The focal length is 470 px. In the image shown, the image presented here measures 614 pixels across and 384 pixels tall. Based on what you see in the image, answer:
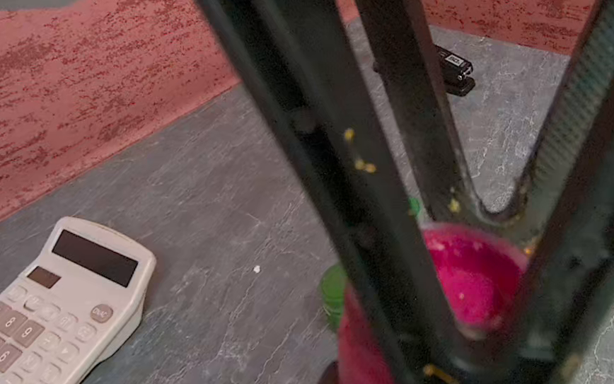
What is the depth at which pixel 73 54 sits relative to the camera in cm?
59.4

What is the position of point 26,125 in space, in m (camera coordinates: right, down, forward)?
(-0.285, -0.074, 0.597)

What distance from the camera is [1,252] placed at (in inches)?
21.40

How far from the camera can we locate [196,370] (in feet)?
1.270

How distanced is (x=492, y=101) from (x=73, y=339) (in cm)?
43.4

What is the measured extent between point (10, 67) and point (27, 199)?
13.9 centimetres

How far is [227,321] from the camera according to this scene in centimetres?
41.0

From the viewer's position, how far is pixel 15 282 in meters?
0.466

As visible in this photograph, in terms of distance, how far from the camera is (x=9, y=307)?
0.450m

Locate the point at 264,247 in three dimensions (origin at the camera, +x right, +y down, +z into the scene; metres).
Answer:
(-0.031, 0.042, 0.456)

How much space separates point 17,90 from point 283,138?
0.605 meters

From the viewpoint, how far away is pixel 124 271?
425mm

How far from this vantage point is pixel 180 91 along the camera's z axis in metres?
0.684

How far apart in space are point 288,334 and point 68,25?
40.9cm

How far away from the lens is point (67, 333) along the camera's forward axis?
41.4 cm

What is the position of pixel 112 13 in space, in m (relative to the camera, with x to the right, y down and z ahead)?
(-0.214, -0.196, 0.597)
